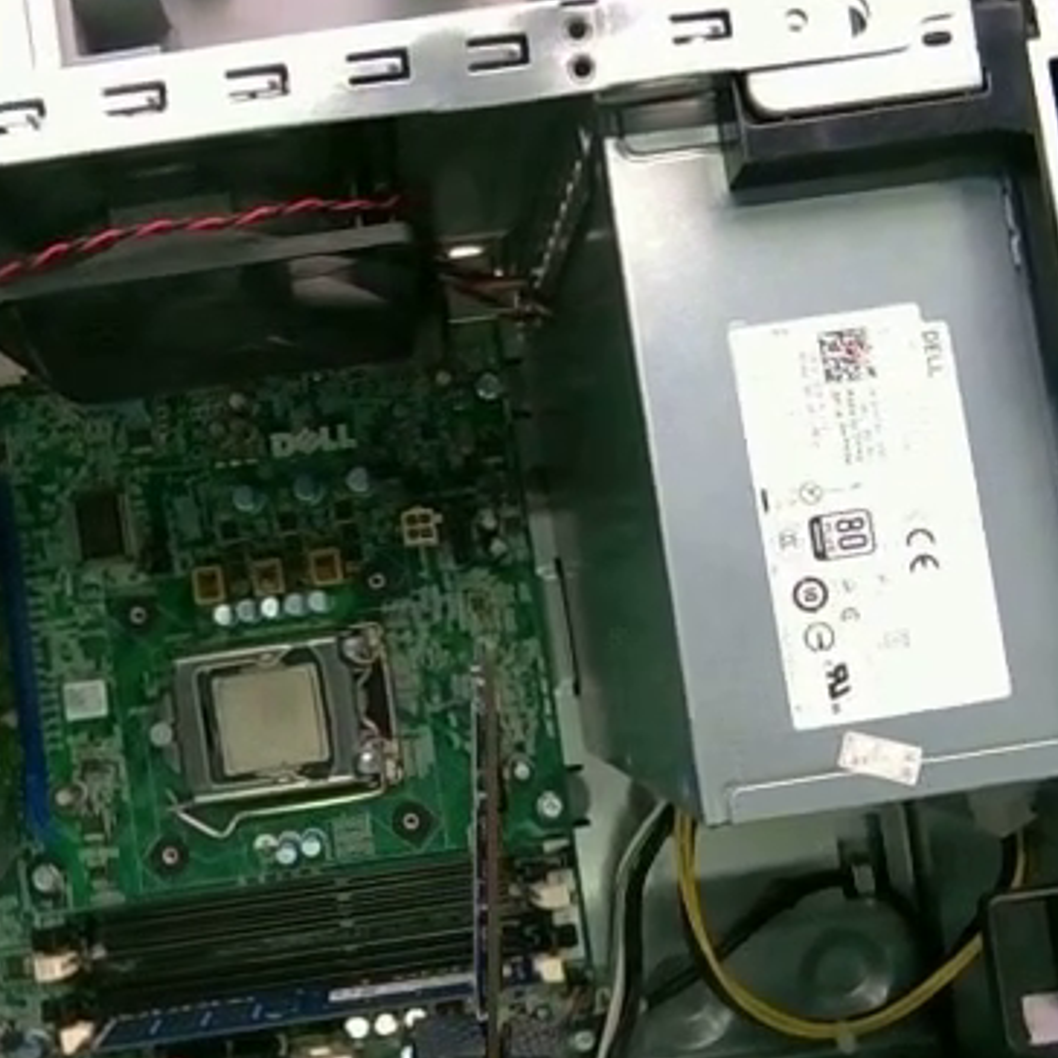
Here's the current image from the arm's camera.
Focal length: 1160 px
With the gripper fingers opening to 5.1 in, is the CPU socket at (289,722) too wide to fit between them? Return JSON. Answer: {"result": false}
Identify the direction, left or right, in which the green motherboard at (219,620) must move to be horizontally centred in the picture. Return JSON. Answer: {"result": "right"}
